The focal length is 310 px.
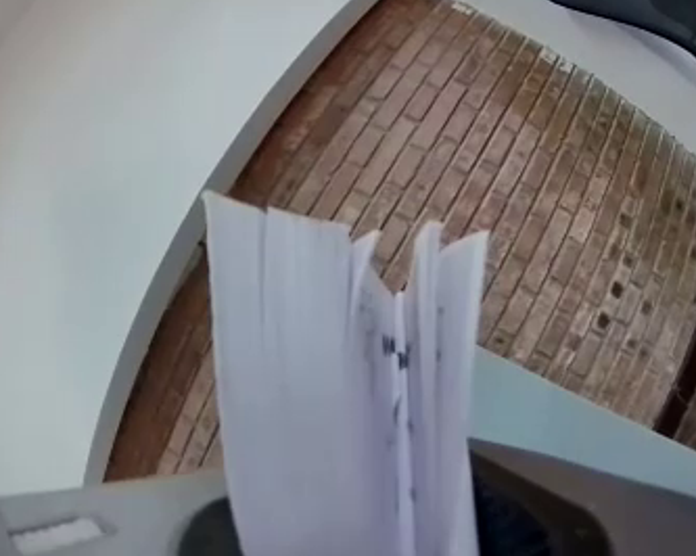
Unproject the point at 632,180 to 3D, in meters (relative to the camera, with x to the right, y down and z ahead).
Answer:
(0.776, -0.280, 0.650)

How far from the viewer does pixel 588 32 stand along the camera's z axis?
574 millimetres

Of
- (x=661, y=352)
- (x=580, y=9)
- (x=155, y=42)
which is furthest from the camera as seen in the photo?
(x=155, y=42)

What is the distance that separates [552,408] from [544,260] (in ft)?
1.710

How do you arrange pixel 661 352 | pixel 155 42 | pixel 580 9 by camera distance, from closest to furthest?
1. pixel 580 9
2. pixel 661 352
3. pixel 155 42

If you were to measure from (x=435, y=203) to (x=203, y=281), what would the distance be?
1.958ft

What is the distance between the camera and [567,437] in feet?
0.721

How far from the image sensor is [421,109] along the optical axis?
29.12 inches

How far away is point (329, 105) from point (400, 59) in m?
0.237

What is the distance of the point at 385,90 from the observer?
2.477 feet

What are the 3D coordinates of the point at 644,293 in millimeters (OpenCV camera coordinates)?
(782, 40, 625)

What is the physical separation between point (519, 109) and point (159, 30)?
100.9 cm

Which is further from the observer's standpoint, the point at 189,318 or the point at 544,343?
the point at 189,318

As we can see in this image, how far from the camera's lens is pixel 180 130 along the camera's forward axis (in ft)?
2.182

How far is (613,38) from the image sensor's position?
21.11 inches

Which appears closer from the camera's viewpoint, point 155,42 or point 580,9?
point 580,9

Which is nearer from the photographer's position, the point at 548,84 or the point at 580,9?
the point at 580,9

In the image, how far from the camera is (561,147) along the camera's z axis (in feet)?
2.248

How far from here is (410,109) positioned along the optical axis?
29.24 inches

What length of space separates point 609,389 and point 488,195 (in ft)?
1.966

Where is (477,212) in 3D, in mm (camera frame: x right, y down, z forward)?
(305, -159, 703)

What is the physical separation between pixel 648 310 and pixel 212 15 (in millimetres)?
1408

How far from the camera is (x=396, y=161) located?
737 millimetres
